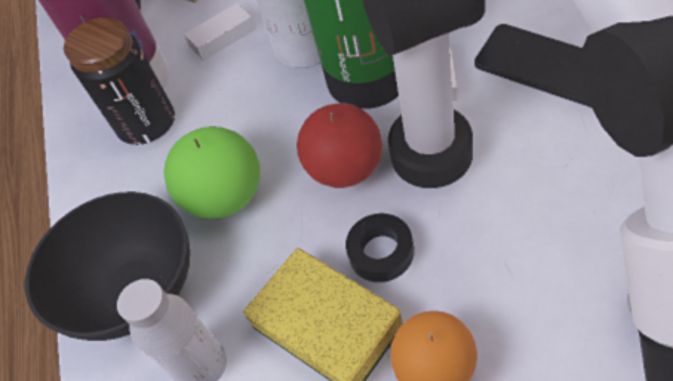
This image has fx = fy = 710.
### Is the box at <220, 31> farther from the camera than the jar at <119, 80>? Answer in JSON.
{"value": true}

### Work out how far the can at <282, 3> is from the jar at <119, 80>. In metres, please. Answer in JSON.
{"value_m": 0.165}

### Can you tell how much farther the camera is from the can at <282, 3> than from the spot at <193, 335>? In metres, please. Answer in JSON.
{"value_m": 0.156}

